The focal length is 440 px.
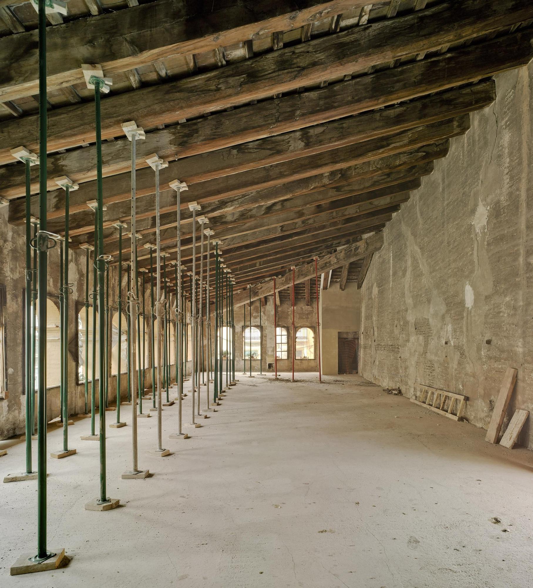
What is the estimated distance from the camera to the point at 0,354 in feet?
18.1

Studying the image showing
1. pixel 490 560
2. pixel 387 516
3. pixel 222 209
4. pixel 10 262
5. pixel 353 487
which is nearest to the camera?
pixel 490 560

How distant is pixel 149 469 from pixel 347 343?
13.5 m

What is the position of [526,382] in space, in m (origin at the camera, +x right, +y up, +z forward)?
(3.00, -1.01, 5.02)

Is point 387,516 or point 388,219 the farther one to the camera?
point 388,219

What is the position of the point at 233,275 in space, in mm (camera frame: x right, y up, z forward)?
(-999, 548, 13008)

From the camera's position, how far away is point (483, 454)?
4.81 meters

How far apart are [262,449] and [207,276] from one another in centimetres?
365

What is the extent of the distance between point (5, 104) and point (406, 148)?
17.9 feet

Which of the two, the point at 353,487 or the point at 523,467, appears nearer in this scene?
the point at 353,487

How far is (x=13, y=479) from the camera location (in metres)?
3.83

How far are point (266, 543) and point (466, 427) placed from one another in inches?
183

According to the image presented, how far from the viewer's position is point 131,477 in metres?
3.85

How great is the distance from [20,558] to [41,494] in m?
0.46

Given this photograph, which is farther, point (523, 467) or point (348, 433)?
point (348, 433)

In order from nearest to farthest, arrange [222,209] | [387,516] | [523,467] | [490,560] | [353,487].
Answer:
[490,560]
[387,516]
[353,487]
[523,467]
[222,209]

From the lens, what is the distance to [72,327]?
7301 millimetres

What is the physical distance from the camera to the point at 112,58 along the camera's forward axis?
3.24 metres

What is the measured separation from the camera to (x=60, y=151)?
15.6ft

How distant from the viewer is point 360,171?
7527mm

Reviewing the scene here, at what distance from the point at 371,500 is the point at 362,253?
1081 cm

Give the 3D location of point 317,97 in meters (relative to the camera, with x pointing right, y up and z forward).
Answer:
(0.56, 2.19, 4.86)

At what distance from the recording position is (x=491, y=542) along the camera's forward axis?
265 cm
